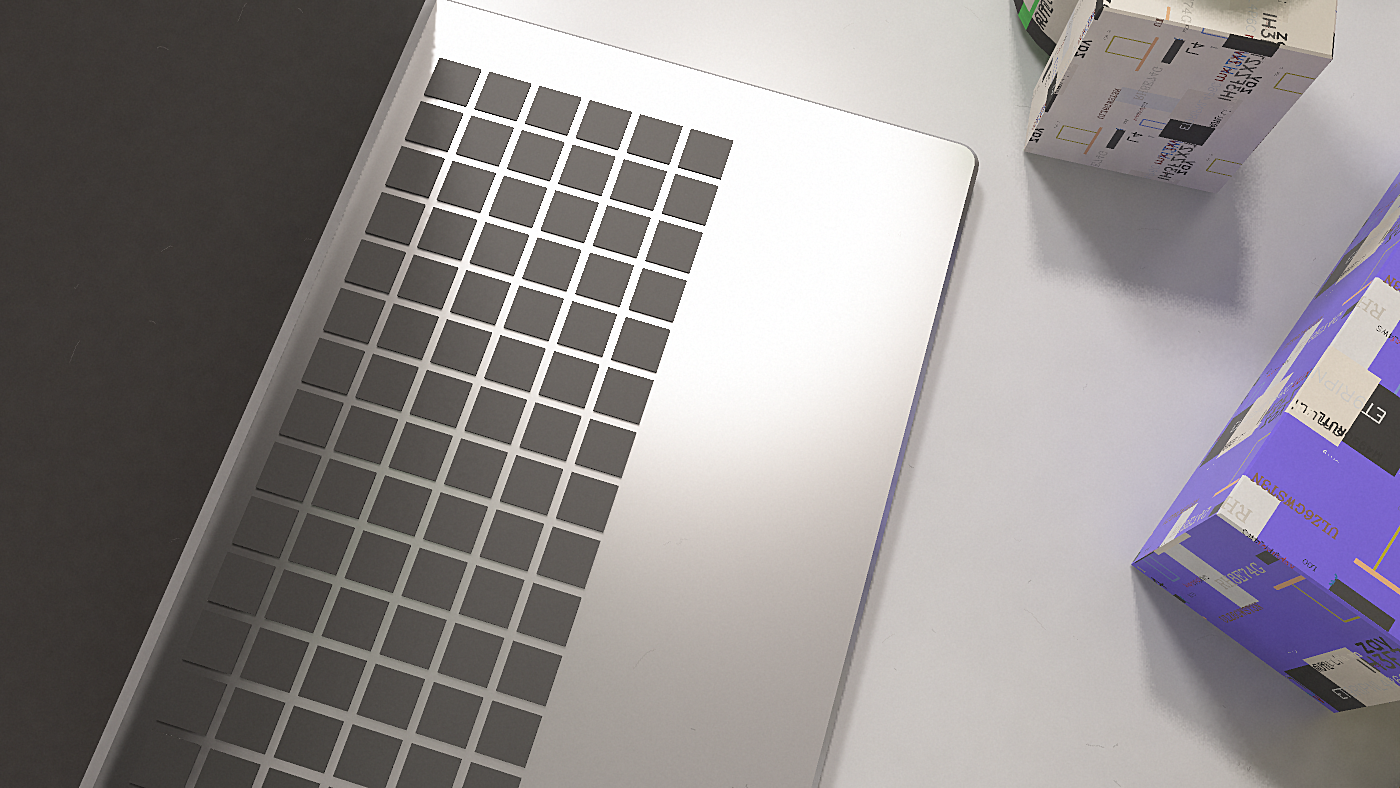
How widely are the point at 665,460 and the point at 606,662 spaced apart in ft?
0.222

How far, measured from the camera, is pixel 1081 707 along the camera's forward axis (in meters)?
0.421

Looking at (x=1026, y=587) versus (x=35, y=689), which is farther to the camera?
(x=1026, y=587)

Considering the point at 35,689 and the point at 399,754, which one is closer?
the point at 35,689

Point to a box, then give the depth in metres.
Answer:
(1176, 84), 0.429 metres

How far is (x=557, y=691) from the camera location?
1.332ft

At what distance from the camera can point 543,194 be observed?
1.508 feet

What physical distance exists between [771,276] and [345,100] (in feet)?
0.505

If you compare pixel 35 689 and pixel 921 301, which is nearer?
pixel 35 689

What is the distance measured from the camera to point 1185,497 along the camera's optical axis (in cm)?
43.0

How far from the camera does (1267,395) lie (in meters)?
0.422

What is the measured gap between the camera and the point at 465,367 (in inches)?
17.25

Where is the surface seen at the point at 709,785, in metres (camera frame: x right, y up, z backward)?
(0.003, -0.118, -0.398)

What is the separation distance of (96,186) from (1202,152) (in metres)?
0.353

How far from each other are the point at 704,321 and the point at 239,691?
0.619ft

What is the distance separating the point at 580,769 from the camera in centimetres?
39.9

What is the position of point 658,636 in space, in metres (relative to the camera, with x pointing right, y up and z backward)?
(-0.013, -0.076, -0.412)

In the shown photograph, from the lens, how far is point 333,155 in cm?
43.8
